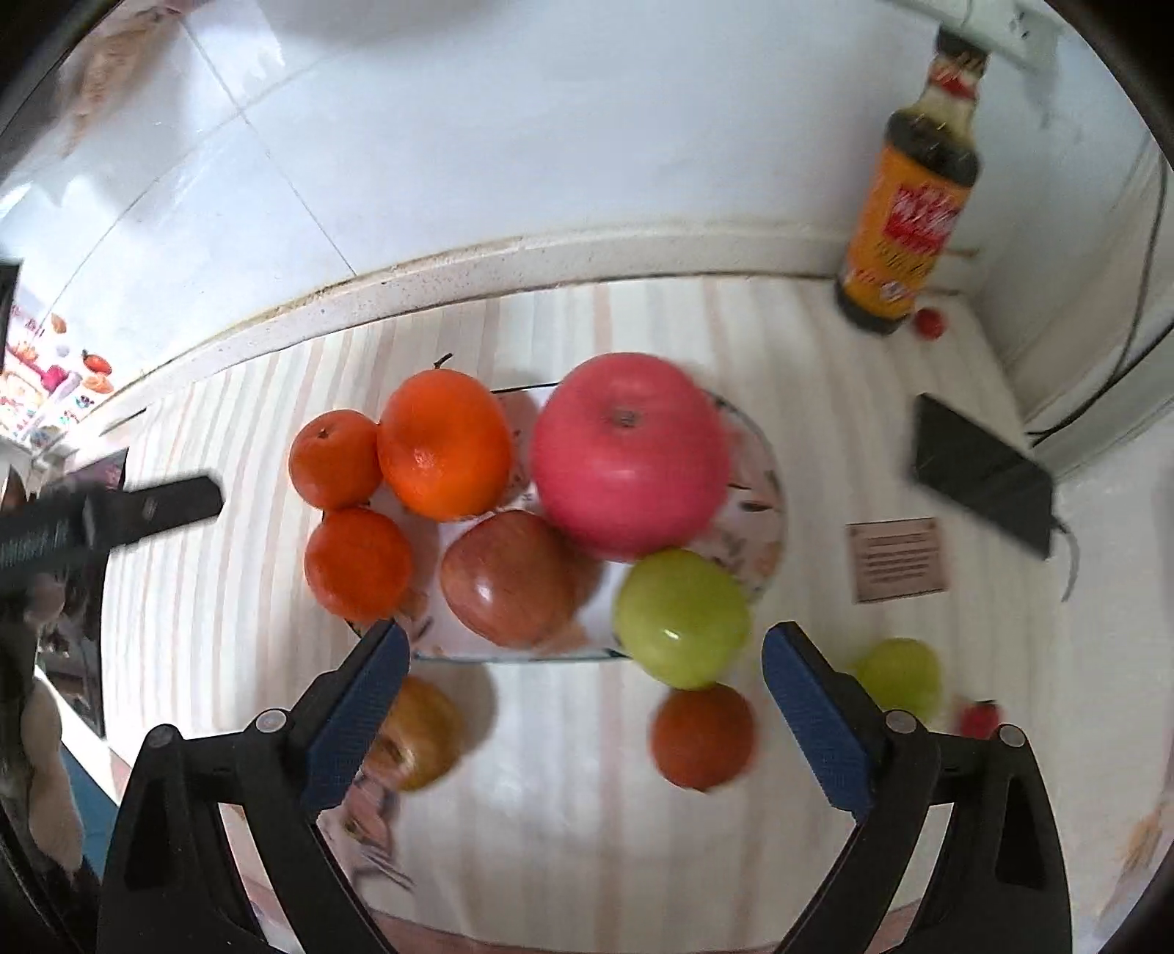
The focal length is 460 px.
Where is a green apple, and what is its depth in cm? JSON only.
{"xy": [682, 616], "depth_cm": 16.7}
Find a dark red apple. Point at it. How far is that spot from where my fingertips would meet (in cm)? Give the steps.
Where the fingertips would meet: pixel (591, 624), depth ~ 12.9 cm
Dark red apple: pixel (510, 576), depth ~ 19.4 cm
Ahead = object depth - fingertip depth = 19.4 - 12.9 = 6.5 cm
Right of the fingertips ~ -3.4 cm
Down from the fingertips ~ -0.3 cm
Total distance = sqrt(ahead**2 + right**2 + down**2) = sqrt(6.5**2 + (-3.4)**2 + (-0.3)**2) = 7.3 cm
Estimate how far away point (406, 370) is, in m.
0.321
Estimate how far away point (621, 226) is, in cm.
28.6
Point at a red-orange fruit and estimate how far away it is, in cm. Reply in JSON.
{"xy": [704, 734], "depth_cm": 17.5}
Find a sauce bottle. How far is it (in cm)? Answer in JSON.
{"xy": [910, 205], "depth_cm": 17.4}
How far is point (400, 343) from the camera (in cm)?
33.2
